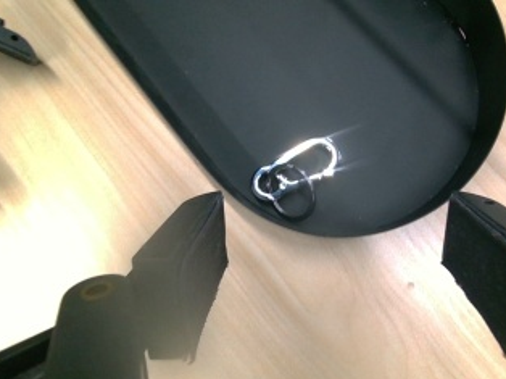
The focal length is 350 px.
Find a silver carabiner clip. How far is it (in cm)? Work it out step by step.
Location: (269, 171)
Edge pixels: (269, 201), (332, 146)
Span in pixels = √((332 − 269)² + (201 − 146)²) = 84 px
Real span ≈ 4.4 cm
Distance = focal length × real span ÷ span in pixels = 350 × 4.4 ÷ 84 = 18.3 cm
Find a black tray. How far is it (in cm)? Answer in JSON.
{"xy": [265, 74], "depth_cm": 19.2}
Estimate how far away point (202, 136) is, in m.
0.190
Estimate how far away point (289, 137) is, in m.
0.188
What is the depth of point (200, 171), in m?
0.188
